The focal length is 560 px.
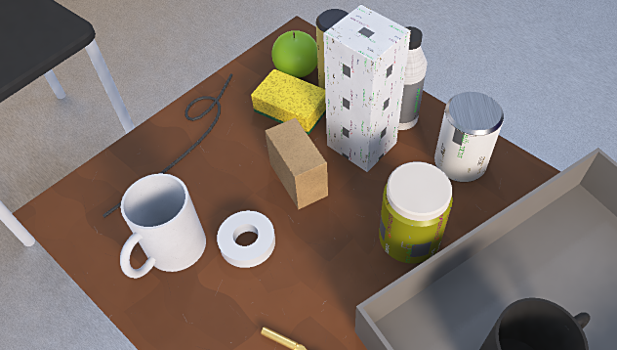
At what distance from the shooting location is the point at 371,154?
75.4cm

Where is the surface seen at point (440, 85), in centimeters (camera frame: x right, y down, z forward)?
(43.7, -29.5, 180.5)

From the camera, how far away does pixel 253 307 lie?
671 millimetres

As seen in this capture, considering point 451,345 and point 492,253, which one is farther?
point 492,253

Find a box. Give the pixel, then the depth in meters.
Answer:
(364, 84), 0.647 meters

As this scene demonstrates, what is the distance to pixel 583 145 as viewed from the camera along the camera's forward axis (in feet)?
5.367

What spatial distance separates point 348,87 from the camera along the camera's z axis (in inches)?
26.56

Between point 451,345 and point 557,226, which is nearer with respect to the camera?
point 451,345

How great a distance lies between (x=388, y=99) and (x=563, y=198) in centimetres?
27.9

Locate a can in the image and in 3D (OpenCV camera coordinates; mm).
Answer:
(468,135), at (198, -49, 676)

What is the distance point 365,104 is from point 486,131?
6.05 inches

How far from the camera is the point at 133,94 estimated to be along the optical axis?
72.46 inches

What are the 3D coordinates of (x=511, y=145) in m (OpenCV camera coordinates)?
(0.296, -0.043, 0.793)

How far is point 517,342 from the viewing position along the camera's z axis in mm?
621

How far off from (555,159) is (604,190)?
96.8cm

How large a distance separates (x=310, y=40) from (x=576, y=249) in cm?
48.1

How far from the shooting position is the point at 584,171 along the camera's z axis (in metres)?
0.714

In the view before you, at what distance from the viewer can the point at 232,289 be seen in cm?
68.6
